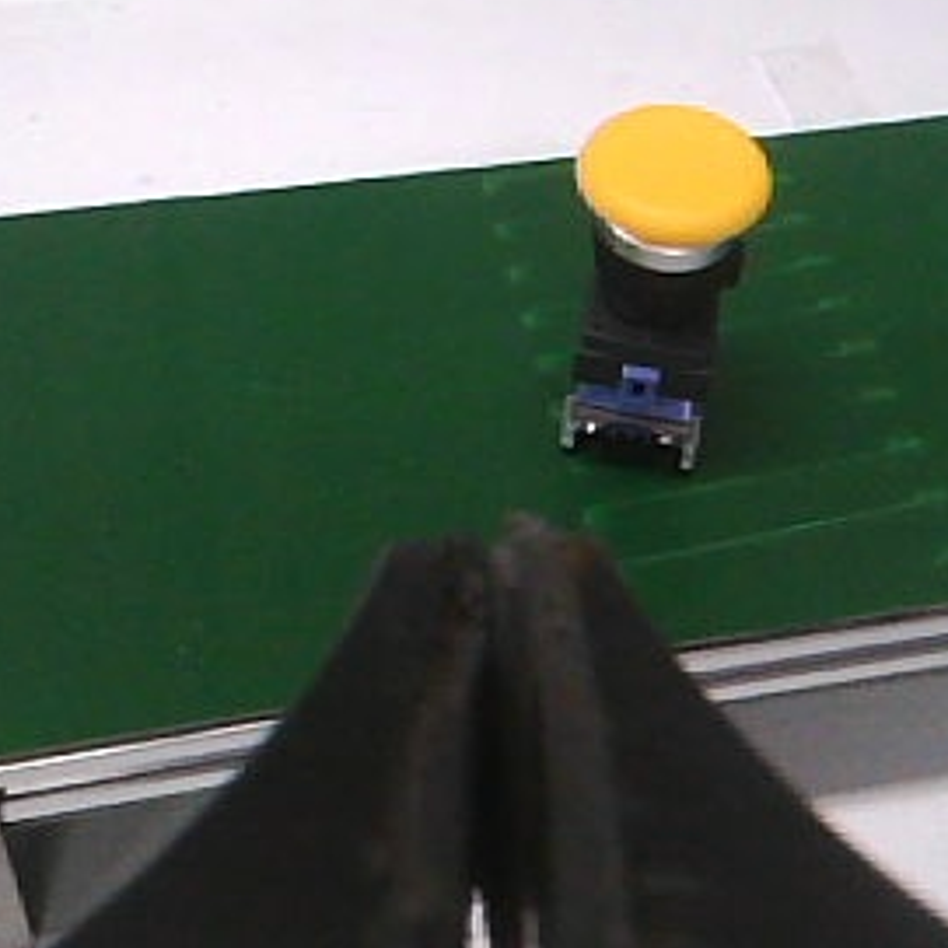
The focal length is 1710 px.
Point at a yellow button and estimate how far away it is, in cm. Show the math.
Position in the image: (673, 176)
Edges: (578, 176), (771, 176)
Apparent size = 771 − 578 = 193 px
True size ≈ 3.9 cm
Depth = focal length × true size / apparent size = 1710 × 3.9 / 193 = 34.6 cm
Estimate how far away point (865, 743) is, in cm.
40.9
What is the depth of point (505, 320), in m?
0.405
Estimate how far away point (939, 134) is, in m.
0.462
